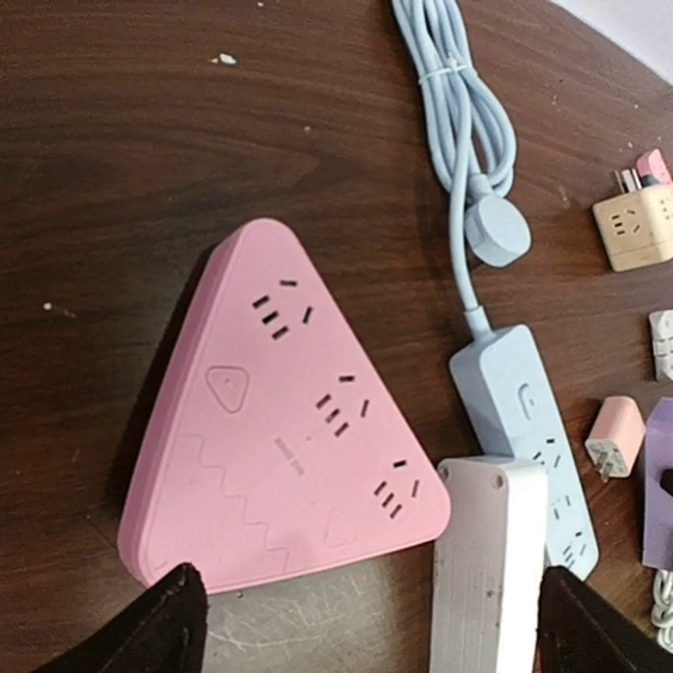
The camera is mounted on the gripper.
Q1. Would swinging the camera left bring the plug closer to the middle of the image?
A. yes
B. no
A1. B.

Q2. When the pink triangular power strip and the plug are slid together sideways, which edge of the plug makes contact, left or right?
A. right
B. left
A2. B.

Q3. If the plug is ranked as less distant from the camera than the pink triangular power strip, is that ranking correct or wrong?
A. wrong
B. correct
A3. A.

